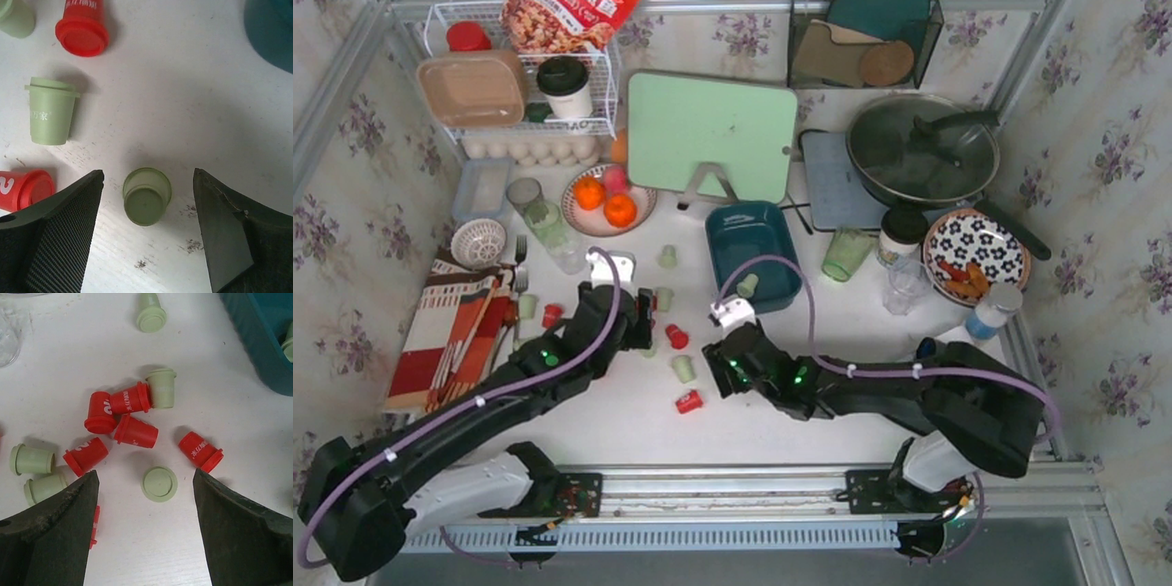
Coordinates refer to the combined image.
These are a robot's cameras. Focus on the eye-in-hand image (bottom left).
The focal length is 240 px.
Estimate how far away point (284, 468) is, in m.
0.270
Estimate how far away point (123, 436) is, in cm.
25.2
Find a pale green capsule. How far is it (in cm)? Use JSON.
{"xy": [159, 484], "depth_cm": 23.4}
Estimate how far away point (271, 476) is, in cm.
26.9
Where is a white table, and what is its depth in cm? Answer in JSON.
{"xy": [89, 348], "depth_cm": 30.7}
